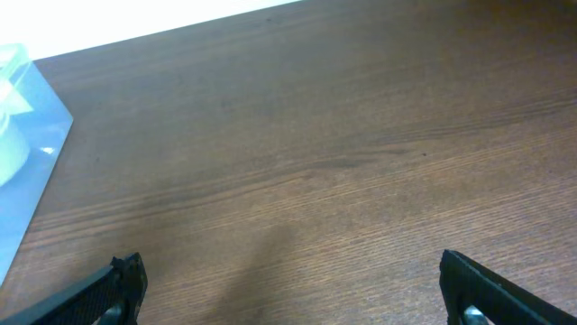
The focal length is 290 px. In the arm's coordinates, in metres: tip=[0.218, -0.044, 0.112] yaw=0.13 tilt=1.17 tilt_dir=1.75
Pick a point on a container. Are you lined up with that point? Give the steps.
Container: pixel (34, 116)
Where the gripper would land if lowered vertically: below the image
Offset right in the image ≈ -0.283 m
Offset up in the image ≈ 0.208 m
Image right, in the arm's axes = (cos(yaw), sin(yaw)) = (cos(0.13), sin(0.13)) = (0.992, 0.130)
Image up, in the arm's axes = (-sin(yaw), cos(yaw)) = (-0.130, 0.992)
Move = offset right × image right + offset up × image up = -0.283 × (0.992, 0.130) + 0.208 × (-0.130, 0.992) = (-0.308, 0.170) m
Goal = tip + move = (0.218, -0.044) + (-0.308, 0.170) = (-0.090, 0.126) m
Distance to move = √((-0.308)² + 0.170²) = 0.352 m
Lined up (within 0.02 m)? 0.352 ≥ 0.02, so no
